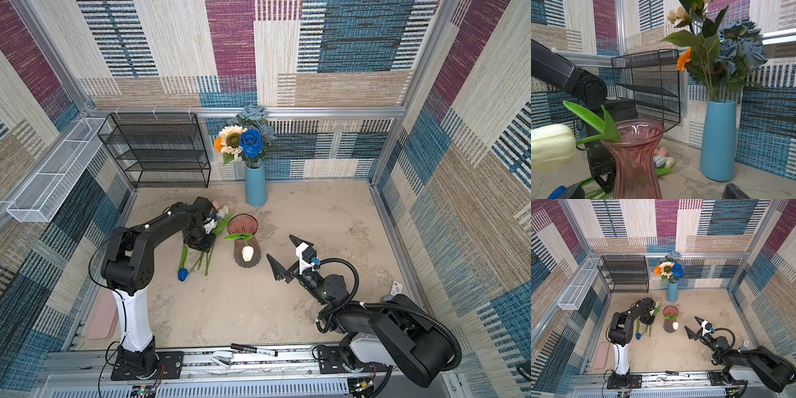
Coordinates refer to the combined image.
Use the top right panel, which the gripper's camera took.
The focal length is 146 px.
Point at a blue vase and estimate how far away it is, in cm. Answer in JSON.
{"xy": [717, 139], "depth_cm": 40.3}
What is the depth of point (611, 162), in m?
0.347
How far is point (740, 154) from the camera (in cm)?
55.1
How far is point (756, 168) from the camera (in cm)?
52.1
